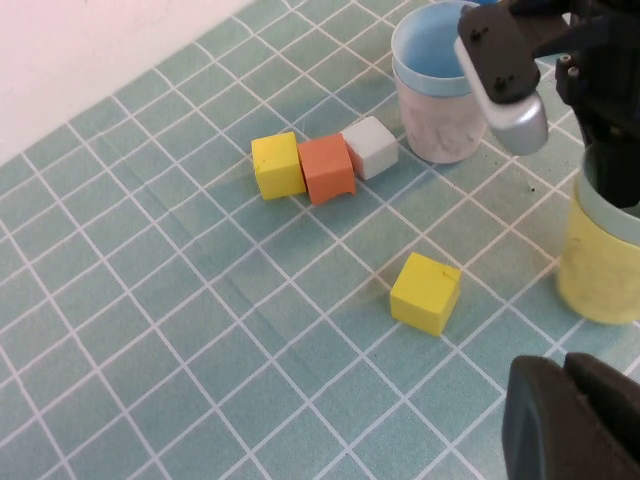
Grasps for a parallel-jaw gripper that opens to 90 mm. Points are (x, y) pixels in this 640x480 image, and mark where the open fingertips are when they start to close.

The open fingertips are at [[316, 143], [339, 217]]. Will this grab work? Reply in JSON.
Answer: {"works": true}

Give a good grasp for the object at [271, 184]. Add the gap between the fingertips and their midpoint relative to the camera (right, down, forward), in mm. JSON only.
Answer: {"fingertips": [[251, 191], [357, 162]], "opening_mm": 87, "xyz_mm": [-13, -55, 482]}

